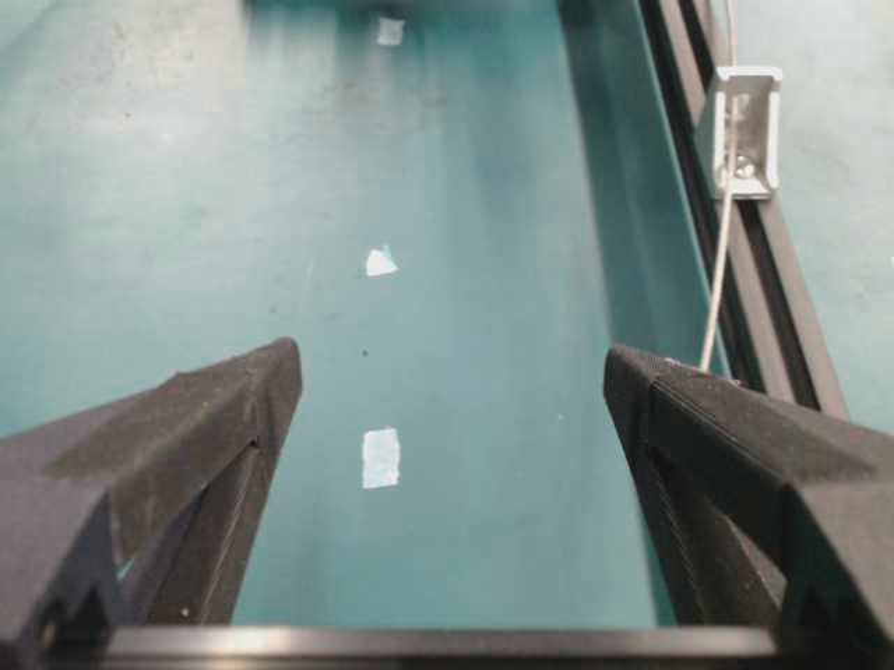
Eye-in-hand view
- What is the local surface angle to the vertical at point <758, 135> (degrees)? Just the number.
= 10
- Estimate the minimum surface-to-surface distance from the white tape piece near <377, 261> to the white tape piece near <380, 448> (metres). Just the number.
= 0.058
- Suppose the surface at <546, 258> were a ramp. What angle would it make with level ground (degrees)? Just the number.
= 0
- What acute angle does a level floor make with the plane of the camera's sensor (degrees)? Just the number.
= 36
